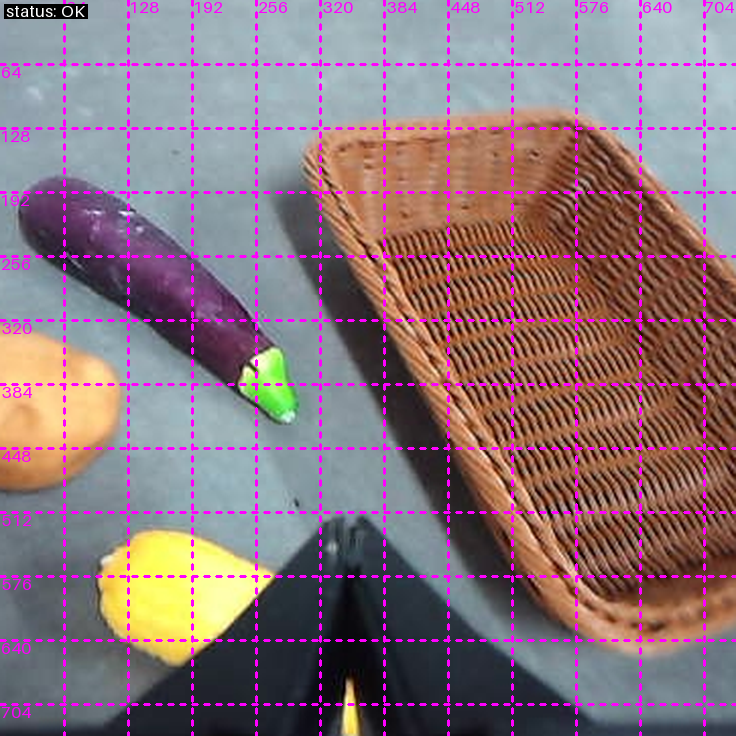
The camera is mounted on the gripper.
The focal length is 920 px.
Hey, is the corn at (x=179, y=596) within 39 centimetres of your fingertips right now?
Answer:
Yes
